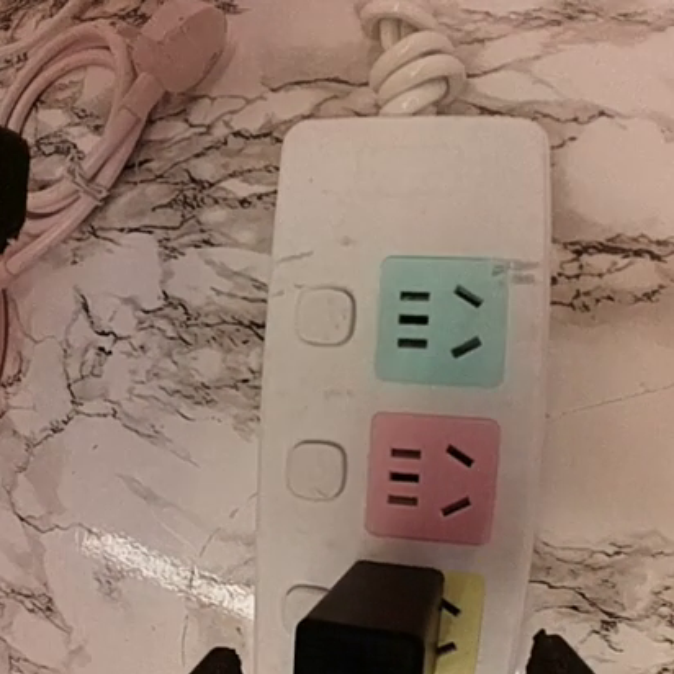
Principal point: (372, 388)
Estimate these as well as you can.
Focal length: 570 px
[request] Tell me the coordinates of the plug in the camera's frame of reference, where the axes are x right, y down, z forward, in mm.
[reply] [-1, 53, 100]
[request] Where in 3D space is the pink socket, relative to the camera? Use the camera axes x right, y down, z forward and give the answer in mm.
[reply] [15, 24, 147]
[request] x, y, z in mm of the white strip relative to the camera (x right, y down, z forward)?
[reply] [11, -55, 148]
